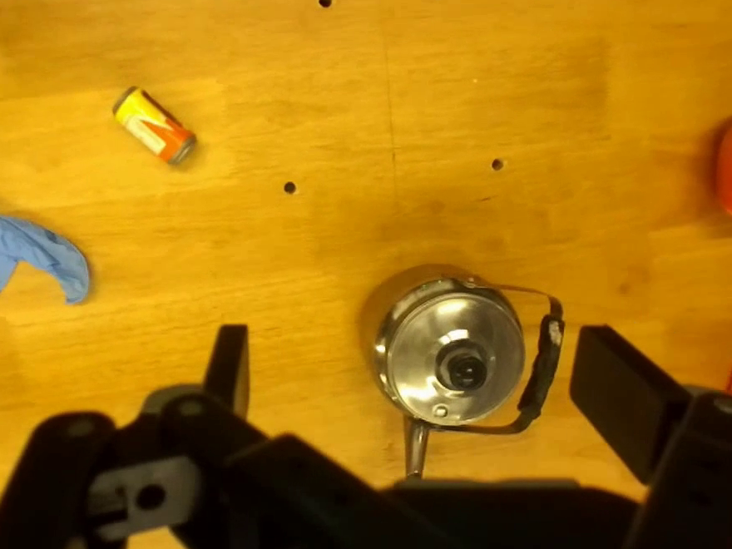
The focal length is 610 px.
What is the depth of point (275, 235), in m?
0.465
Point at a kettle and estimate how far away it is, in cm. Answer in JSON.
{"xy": [439, 321], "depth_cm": 40.5}
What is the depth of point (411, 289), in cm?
41.7
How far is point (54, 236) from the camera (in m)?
0.445
